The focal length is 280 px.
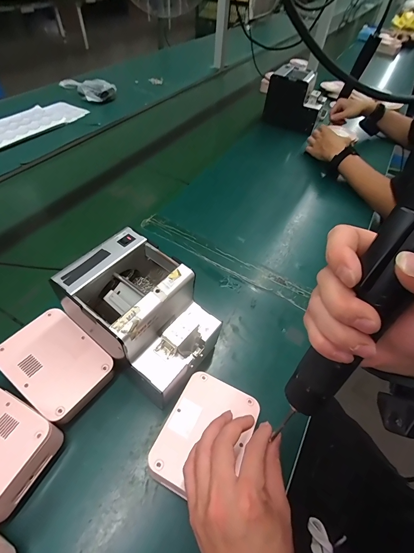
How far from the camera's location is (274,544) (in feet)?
0.699

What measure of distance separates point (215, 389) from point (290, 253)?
347 millimetres

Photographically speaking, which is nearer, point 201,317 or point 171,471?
point 171,471

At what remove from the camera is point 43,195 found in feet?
2.676

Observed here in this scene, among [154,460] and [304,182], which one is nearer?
[154,460]

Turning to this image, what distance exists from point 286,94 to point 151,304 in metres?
0.888

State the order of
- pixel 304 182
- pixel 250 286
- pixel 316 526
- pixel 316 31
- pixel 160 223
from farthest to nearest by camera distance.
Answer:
pixel 316 31, pixel 304 182, pixel 160 223, pixel 250 286, pixel 316 526

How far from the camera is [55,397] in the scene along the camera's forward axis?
34.6cm

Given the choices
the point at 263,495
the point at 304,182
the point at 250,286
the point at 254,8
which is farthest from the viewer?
the point at 254,8

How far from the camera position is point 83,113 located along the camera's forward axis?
0.967 m

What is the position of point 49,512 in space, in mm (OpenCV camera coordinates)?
(-177, 267, 320)

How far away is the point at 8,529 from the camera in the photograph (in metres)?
0.304

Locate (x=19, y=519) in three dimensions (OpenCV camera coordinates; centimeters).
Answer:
(-20.7, 26.7, 31.3)

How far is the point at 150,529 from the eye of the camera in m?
0.318

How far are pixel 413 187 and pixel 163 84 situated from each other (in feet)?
3.449

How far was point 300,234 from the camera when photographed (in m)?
0.643

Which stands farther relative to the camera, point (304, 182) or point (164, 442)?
point (304, 182)

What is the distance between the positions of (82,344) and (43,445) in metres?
0.119

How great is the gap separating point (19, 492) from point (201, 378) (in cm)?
22.7

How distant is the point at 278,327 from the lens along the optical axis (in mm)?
489

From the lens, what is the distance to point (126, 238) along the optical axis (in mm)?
381

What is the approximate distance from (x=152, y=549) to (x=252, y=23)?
2855mm

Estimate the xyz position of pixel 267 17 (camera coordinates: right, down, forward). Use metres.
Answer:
(0.439, -1.865, 2.047)
